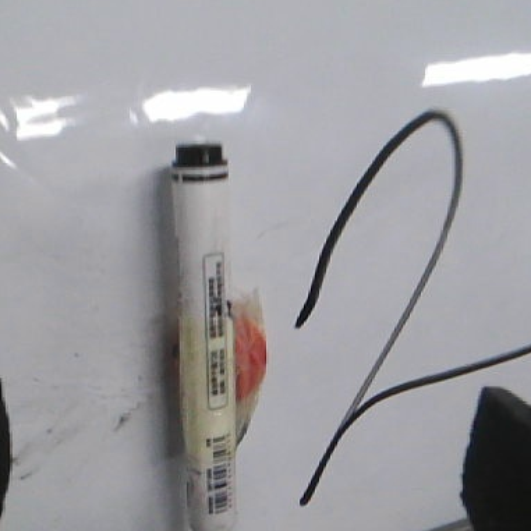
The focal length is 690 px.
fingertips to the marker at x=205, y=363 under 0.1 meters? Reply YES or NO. YES.
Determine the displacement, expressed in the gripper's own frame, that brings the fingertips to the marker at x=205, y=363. 0.009 meters left, 0.027 meters down and 0.067 meters forward.
